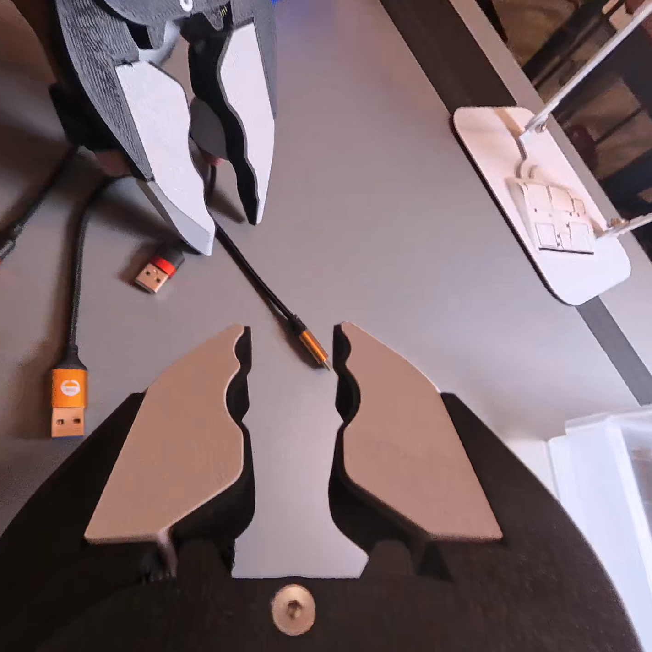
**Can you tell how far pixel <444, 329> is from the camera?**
Around 280 mm.

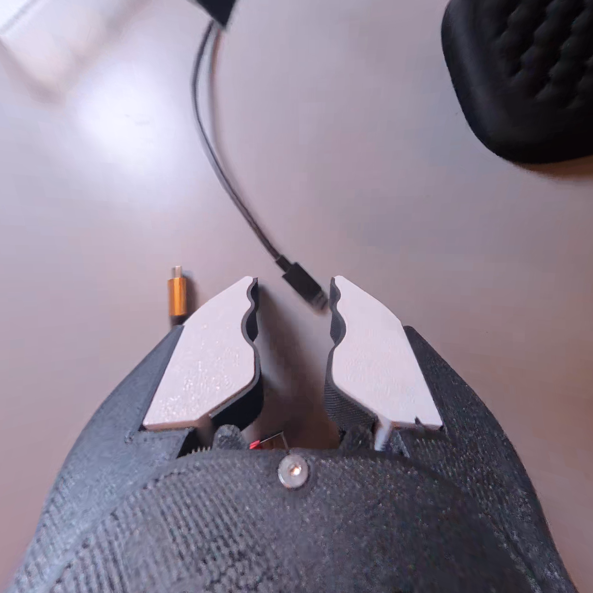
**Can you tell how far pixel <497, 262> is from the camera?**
Around 148 mm.

